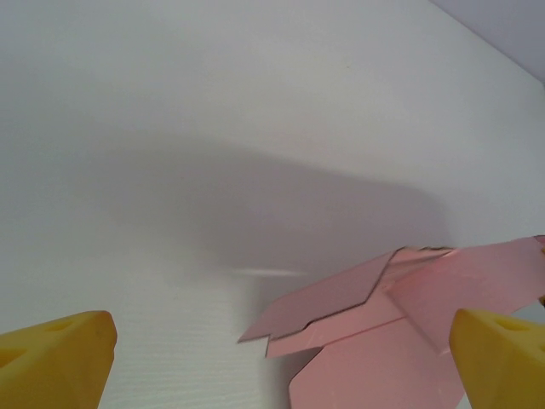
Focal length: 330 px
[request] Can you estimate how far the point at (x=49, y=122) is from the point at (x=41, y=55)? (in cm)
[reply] 4.7 centimeters.
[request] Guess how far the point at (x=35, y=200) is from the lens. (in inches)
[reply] 7.5 inches.
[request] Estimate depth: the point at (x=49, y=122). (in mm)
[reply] 205 millimeters.
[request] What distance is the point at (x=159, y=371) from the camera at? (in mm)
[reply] 199 millimeters.
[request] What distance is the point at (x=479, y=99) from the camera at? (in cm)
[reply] 52.3 centimeters.
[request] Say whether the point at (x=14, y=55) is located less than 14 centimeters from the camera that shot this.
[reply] No.
